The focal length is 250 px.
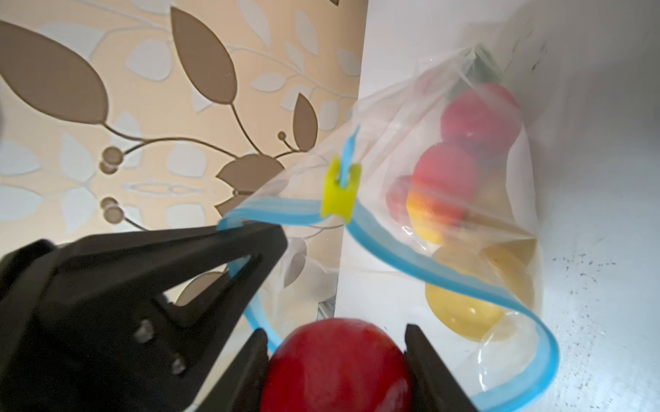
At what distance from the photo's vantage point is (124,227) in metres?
0.433

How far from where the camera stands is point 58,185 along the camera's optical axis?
388 millimetres

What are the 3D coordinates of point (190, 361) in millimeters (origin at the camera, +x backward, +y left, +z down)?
(-104, 58, 60)

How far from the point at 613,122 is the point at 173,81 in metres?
0.554

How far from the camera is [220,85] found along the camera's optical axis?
45.2 centimetres

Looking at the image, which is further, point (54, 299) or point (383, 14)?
point (383, 14)

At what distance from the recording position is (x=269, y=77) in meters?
0.485

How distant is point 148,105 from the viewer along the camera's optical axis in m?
0.414

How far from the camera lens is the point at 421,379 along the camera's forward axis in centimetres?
7.4

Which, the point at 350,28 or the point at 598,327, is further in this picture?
the point at 350,28

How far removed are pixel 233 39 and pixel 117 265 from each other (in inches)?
18.98

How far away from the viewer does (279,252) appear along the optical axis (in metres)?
0.129

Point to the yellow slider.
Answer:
(340, 193)

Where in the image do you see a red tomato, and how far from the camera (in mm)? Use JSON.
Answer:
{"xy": [337, 375], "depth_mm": 73}

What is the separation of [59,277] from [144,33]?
46.9 centimetres

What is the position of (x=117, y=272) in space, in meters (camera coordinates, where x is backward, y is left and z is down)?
(-0.086, 0.072, 0.021)

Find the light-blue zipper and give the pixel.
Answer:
(431, 272)

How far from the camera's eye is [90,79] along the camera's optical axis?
0.380m

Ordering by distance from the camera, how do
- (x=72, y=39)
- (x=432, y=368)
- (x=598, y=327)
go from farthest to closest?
(x=72, y=39) → (x=598, y=327) → (x=432, y=368)

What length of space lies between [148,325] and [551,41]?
13.00 inches
